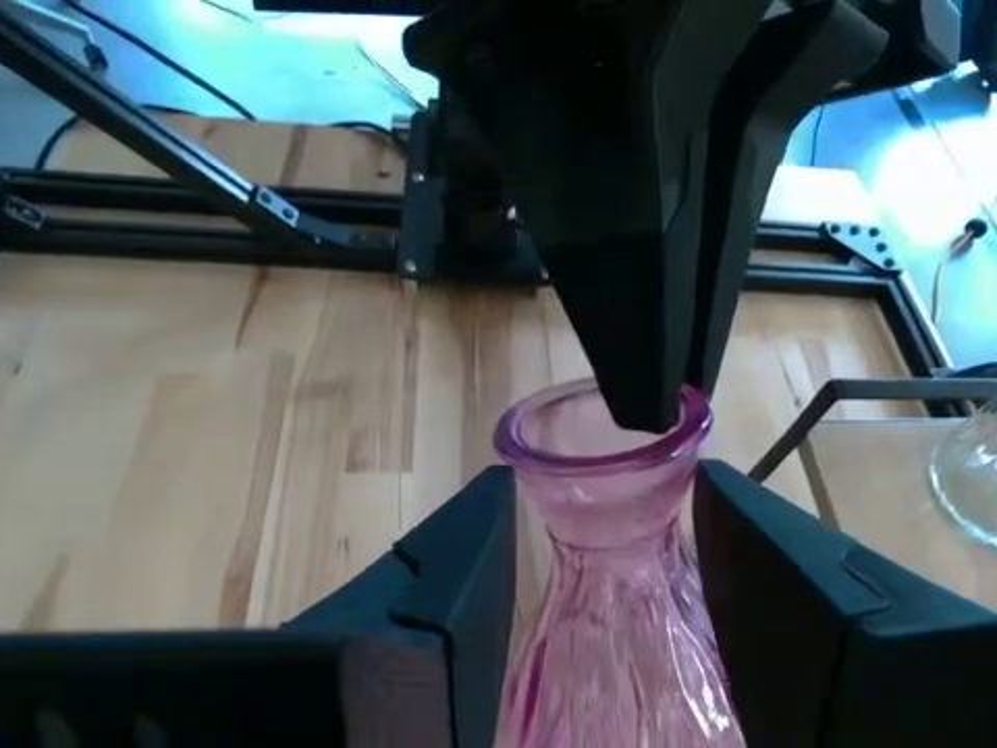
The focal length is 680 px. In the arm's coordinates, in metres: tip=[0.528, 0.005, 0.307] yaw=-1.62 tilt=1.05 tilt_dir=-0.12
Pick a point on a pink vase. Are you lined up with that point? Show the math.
Pink vase: at (626, 605)
Where the gripper would land if lowered vertically: (609, 488)
Error right in the picture ≈ 0.007 m
Error up in the picture ≈ -0.011 m
Picture right, in the arm's axes = (cos(yaw), sin(yaw)) = (cos(-1.62), sin(-1.62)) = (-0.049, -0.999)
Picture up, in the arm's axes = (-sin(yaw), cos(yaw)) = (0.999, -0.049)
Move = error right * picture right + error up * picture up = 0.007 * (-0.049, -0.999) + (-0.011) * (0.999, -0.049) = (-0.011, -0.006) m
Goal = tip + move = (0.528, 0.005) + (-0.011, -0.006) = (0.517, -0.001) m
Length of the move = sqrt((-0.011)^2 + (-0.006)^2) = 0.013 m
Lined up (within 0.02 m)? 0.013 < 0.02, so yes
